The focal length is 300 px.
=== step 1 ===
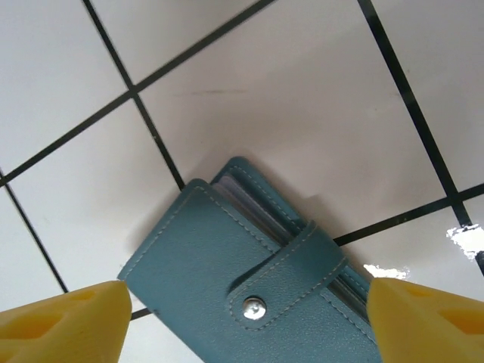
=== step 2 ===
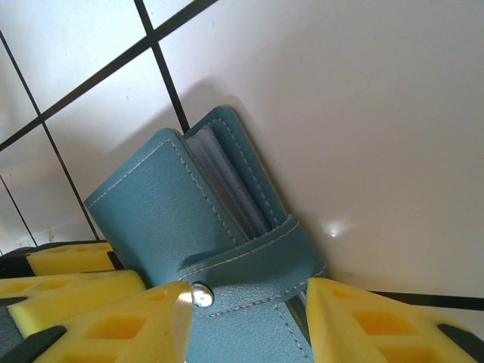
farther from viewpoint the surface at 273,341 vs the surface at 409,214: surface at 273,341
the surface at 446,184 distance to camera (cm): 7
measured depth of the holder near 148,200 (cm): 10
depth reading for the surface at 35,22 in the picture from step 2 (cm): 13
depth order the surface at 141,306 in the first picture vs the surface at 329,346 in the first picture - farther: surface at 141,306 in the first picture
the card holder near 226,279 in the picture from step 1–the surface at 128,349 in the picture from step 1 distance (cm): 9
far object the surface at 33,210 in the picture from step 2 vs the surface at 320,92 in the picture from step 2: surface at 33,210 in the picture from step 2
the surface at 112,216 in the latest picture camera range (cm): 11
